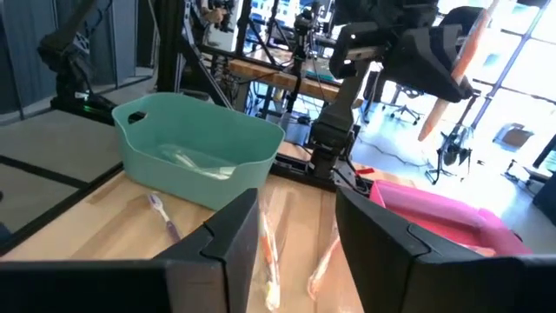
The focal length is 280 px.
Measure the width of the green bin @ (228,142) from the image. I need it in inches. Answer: 9.7 in, roughly.
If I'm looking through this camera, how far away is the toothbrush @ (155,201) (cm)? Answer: Its depth is about 45.0 cm.
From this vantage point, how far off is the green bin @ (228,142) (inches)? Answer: Looks like 23.4 in.
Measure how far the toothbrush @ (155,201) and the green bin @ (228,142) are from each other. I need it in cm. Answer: Looks like 19.9 cm.
